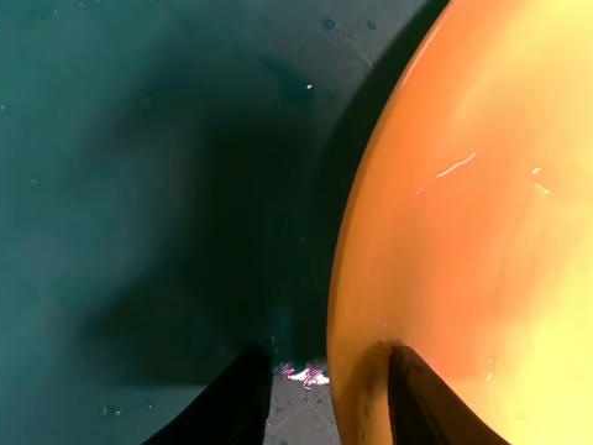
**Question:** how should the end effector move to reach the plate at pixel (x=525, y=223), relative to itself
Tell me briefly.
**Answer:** Move 45 millimeters to the right, 32 millimeters up and 11 millimeters forward.

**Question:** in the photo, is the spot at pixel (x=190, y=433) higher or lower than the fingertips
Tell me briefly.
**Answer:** The spot at pixel (x=190, y=433) is lower in the photo.

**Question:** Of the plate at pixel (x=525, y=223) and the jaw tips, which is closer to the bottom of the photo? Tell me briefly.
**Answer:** The jaw tips are closer to the bottom edge than the plate at pixel (x=525, y=223).

